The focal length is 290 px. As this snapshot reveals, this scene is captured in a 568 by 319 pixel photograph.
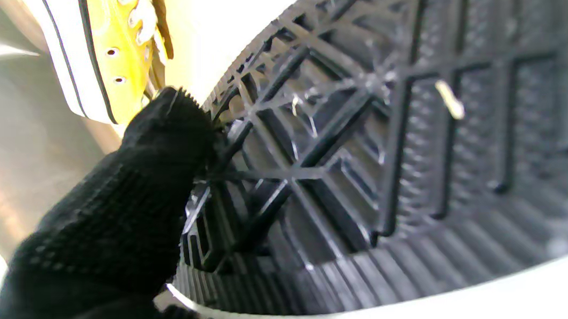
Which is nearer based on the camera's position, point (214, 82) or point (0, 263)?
point (214, 82)

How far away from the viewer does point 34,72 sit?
0.50 m

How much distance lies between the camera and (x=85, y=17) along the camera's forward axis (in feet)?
0.52

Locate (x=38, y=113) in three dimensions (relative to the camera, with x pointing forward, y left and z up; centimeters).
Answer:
(48.7, 40.7, 7.7)

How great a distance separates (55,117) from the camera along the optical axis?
0.49 metres

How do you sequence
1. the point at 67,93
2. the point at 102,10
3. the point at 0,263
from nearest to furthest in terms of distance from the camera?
the point at 102,10 < the point at 67,93 < the point at 0,263

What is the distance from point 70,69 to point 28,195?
36.7 cm

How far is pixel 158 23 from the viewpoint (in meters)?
0.20

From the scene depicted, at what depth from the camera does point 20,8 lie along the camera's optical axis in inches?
20.44

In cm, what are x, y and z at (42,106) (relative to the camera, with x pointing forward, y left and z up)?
(49.3, 40.5, 9.0)

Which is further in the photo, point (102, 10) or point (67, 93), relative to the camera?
point (67, 93)

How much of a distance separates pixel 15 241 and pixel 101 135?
0.656 feet

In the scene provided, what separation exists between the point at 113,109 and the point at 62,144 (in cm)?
35.0

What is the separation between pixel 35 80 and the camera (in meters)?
0.50

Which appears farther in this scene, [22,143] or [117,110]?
[22,143]

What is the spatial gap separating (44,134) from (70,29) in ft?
1.37

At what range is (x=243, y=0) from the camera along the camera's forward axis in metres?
0.14

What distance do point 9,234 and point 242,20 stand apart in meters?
0.49

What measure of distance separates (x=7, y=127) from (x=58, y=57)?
40.0cm

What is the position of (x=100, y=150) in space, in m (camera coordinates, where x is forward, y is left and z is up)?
(0.504, 0.316, 0.016)

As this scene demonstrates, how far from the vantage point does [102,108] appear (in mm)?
225

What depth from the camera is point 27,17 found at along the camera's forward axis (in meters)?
0.52

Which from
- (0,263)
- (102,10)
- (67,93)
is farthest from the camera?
(0,263)
